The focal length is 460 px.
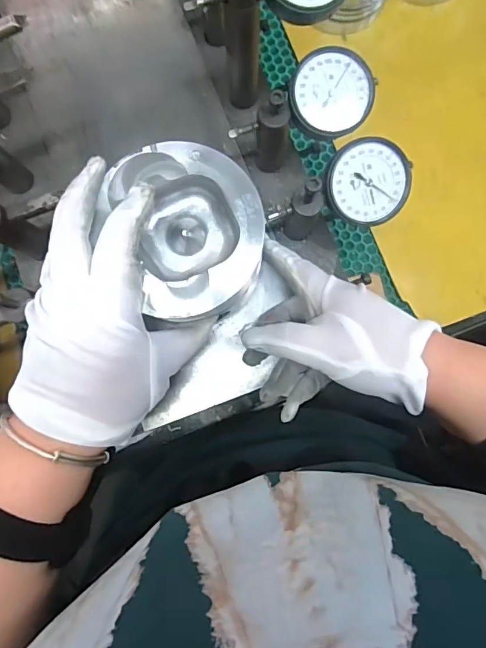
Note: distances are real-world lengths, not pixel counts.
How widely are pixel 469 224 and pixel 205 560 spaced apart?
1.501ft

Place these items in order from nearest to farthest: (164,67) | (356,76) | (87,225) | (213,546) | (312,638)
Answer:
(312,638) < (213,546) < (87,225) < (356,76) < (164,67)

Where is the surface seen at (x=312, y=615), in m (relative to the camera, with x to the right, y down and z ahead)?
(0.020, 0.085, 0.139)

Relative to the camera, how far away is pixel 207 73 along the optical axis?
0.37m

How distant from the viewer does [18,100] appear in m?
0.38

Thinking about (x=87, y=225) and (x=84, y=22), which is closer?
(x=87, y=225)

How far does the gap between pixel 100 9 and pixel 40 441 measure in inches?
14.00

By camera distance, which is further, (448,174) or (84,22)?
(448,174)

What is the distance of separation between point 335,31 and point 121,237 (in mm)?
443

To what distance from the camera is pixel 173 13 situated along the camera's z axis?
373mm

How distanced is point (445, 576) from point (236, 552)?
7.0cm

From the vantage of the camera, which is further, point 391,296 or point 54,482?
point 391,296

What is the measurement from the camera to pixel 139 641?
0.473 ft

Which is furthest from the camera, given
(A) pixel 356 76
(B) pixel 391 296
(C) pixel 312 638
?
(B) pixel 391 296

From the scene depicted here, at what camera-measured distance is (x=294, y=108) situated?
0.29 m

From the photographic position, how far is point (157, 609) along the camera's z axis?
15.4 centimetres

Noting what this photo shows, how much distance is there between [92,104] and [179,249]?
0.637 ft

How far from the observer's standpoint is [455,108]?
0.50 meters

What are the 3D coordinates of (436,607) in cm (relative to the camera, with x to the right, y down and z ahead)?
(5.5, 8.0, 13.5)

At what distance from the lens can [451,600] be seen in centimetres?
13.6

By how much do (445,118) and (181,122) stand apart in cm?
31.1

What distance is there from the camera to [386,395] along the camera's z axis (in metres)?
0.28

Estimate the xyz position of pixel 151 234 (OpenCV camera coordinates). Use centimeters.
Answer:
(-5.5, -5.4, 27.0)
